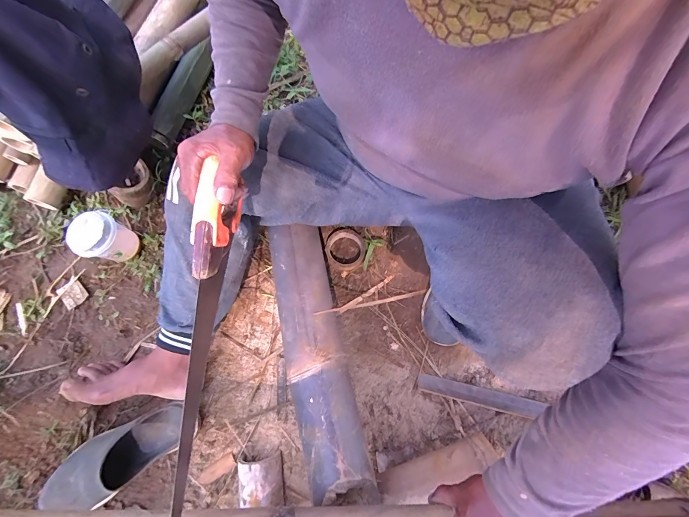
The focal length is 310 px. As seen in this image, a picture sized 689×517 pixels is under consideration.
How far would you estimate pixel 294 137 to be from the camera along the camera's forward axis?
0.474m

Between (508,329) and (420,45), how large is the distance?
8.39 inches

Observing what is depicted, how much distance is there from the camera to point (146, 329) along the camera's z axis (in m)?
0.639

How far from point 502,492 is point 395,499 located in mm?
202

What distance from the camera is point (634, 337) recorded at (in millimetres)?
220

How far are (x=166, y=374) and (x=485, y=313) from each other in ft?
1.797

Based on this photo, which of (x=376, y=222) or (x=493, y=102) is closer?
(x=493, y=102)

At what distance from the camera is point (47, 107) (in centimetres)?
39.0

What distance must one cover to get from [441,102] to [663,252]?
16.9 centimetres

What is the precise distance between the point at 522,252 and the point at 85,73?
59.1cm

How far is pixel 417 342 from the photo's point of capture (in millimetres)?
632

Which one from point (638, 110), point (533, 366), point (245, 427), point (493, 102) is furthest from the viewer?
point (245, 427)

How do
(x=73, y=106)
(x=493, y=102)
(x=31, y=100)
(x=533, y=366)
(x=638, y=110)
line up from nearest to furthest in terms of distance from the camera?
(x=638, y=110)
(x=493, y=102)
(x=533, y=366)
(x=31, y=100)
(x=73, y=106)

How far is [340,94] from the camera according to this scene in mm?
297

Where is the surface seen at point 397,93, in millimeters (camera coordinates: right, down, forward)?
(41, -127, 237)

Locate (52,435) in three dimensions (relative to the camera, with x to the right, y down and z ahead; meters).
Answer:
(-0.564, 0.343, 0.597)

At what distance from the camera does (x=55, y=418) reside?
1.984ft

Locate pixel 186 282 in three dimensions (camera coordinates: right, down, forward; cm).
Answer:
(-26.5, 4.0, 51.7)

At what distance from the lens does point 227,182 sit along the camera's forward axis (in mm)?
341

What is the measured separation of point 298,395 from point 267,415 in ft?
0.600

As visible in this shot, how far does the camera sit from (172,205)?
0.495 metres

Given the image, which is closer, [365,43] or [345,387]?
[365,43]

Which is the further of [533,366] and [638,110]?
[533,366]
